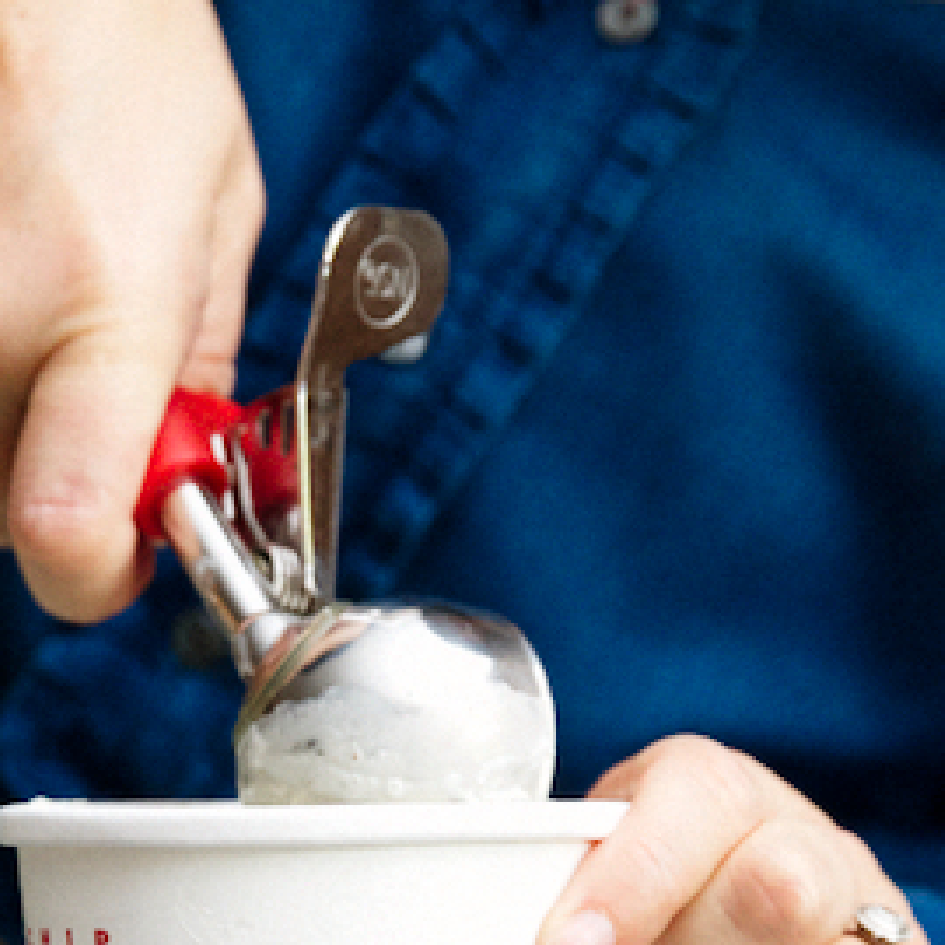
what is distance of the red scoop handle grip to the camera
Options: 612 mm | 1267 mm | 2623 mm
Answer:
612 mm
Which sits in front relative to the camera, the surface at (715, 897) or the surface at (876, 775)?
Options: the surface at (876, 775) | the surface at (715, 897)
Answer:
the surface at (715, 897)
Depth to the surface at (68, 708), please.
Options: 306 mm | 781 mm | 489 mm
Answer:
781 mm
In this image, is the surface at (729, 817) over 400 mm away from the camera?
Options: Yes | No
Answer:
Yes
